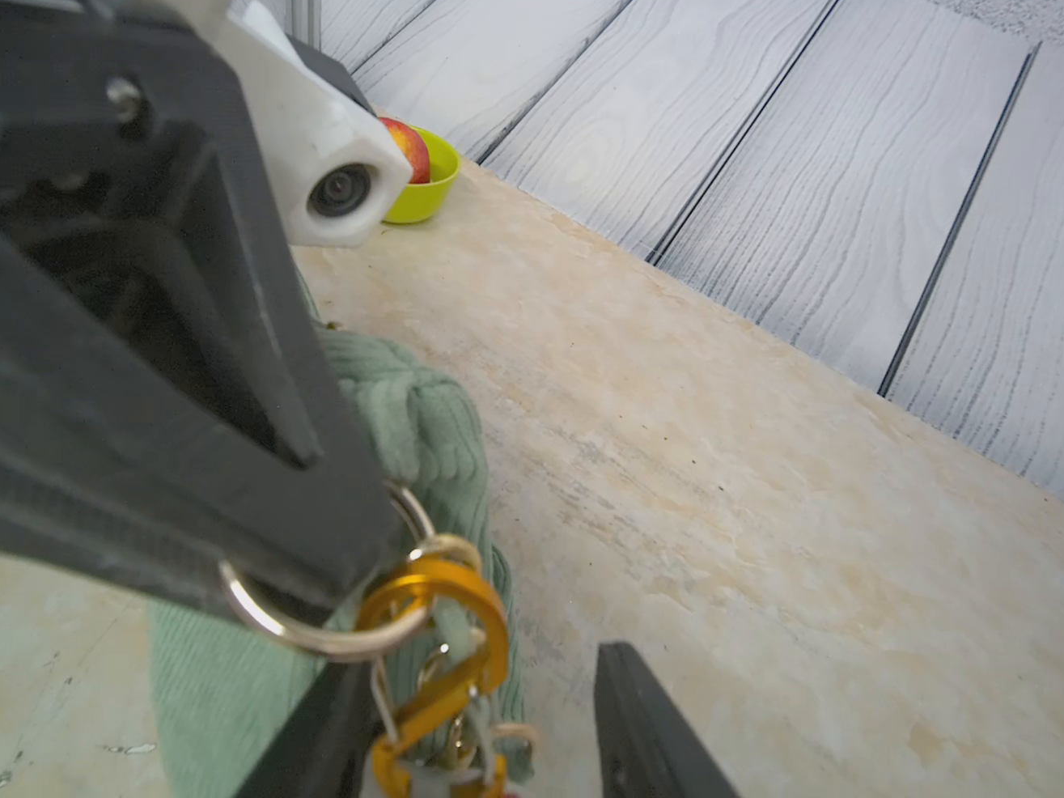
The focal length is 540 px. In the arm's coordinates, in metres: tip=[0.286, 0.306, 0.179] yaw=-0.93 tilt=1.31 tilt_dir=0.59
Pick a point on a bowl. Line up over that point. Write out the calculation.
Bowl: at (422, 199)
Where the gripper would land: (485, 650)
Gap right in the image ≈ -0.030 m
Gap up in the image ≈ 0.359 m
Image right, in the arm's axes = (cos(yaw), sin(yaw)) = (cos(-0.93), sin(-0.93)) = (0.598, -0.802)
Image up, in the arm's axes = (-sin(yaw), cos(yaw)) = (0.802, 0.598)
Move = gap right × image right + gap up × image up = -0.030 × (0.598, -0.802) + 0.359 × (0.802, 0.598) = (0.270, 0.239) m
Goal = tip + move = (0.286, 0.306) + (0.270, 0.239) = (0.556, 0.545) m
Length of the move = √(0.270² + 0.239²) = 0.361 m
Lined up before moving (within 0.02 m)? 0.361 ≥ 0.02, so no
